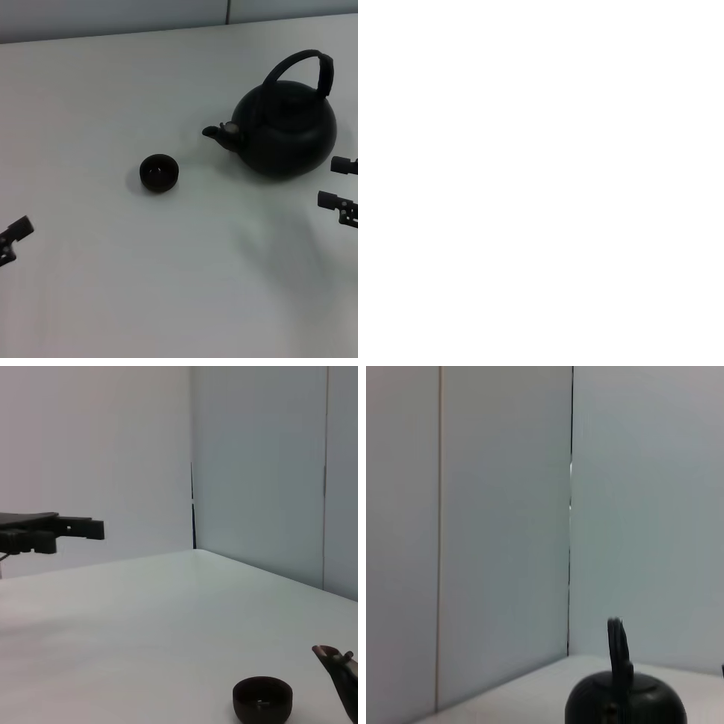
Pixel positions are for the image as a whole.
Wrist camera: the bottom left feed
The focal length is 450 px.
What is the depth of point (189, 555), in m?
0.968
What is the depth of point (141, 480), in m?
0.927
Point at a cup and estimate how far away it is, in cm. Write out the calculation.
Location: (262, 698)
Edges: (232, 700), (291, 700)
Span in the image = 291 - 232 = 59 px
Physical span ~ 4.9 cm
Distance = focal length * physical span / span in the image = 450 * 4.9 / 59 = 37.4 cm
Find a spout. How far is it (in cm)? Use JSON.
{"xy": [347, 673], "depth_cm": 25.8}
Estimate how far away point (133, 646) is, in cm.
53.2
